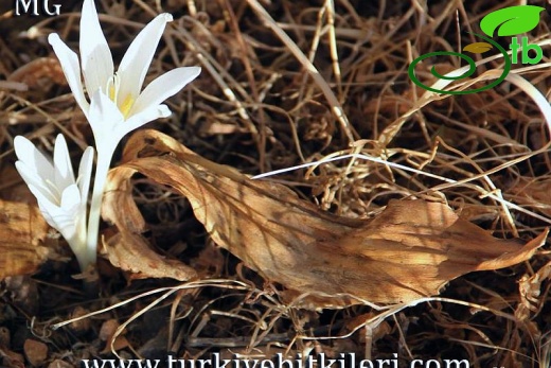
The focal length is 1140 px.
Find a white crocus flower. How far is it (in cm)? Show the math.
Pixel: (59, 191)
Edge pixels: (21, 136), (92, 263)
Span in pixels = √((92 − 21)² + (263 − 136)²) = 145 px
Real span ≈ 5.0 cm
Depth = focal length × real span ÷ span in pixels = 1140 × 5.0 ÷ 145 = 39.3 cm
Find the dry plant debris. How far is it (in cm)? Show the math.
Pixel: (302, 232)
Edge pixels: (108, 194), (528, 258)
Span in pixels = √((528 − 108)² + (258 − 194)²) = 425 px
Real span ≈ 15.0 cm
Depth = focal length × real span ÷ span in pixels = 1140 × 15.0 ÷ 425 = 40.2 cm
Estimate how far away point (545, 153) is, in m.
0.438
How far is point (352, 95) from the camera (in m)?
0.466
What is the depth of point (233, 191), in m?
0.413
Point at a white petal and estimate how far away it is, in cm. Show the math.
Pixel: (140, 57)
Edge pixels: (119, 104), (163, 13)
Span in pixels = √((163 − 119)² + (104 − 13)²) = 101 px
Real span ≈ 3.4 cm
Depth = focal length × real span ÷ span in pixels = 1140 × 3.4 ÷ 101 = 38.4 cm
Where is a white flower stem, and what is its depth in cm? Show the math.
Pixel: (98, 200)
Edge pixels: (92, 263), (106, 147)
Span in pixels = √((106 − 92)² + (263 − 147)²) = 117 px
Real span ≈ 4.0 cm
Depth = focal length × real span ÷ span in pixels = 1140 × 4.0 ÷ 117 = 39.0 cm
